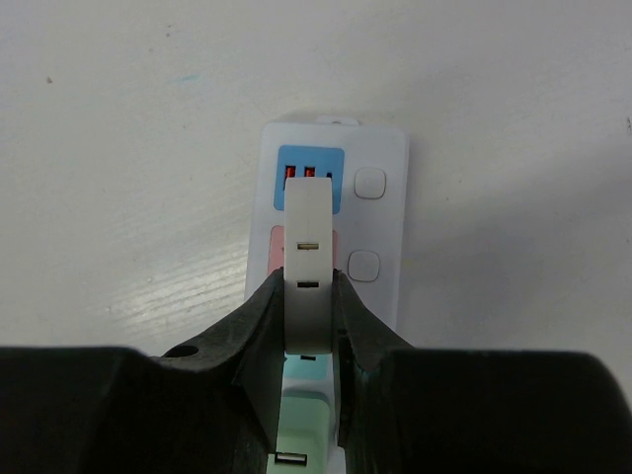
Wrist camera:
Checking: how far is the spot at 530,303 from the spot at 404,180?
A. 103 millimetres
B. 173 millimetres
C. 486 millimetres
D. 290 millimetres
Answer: A
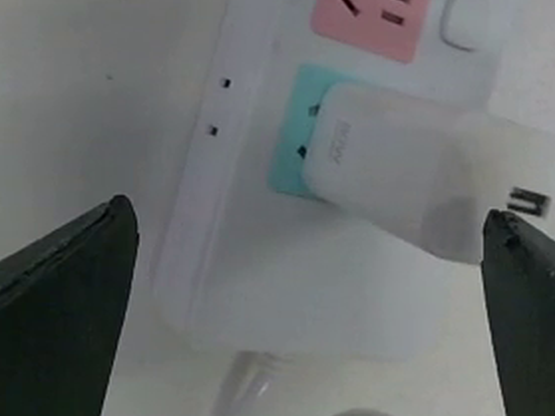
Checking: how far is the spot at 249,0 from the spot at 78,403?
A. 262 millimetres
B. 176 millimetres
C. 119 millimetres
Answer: C
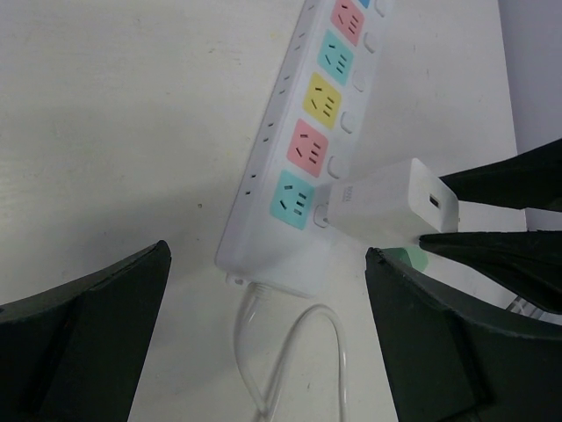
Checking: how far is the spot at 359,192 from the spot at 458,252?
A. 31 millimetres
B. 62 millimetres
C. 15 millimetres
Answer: B
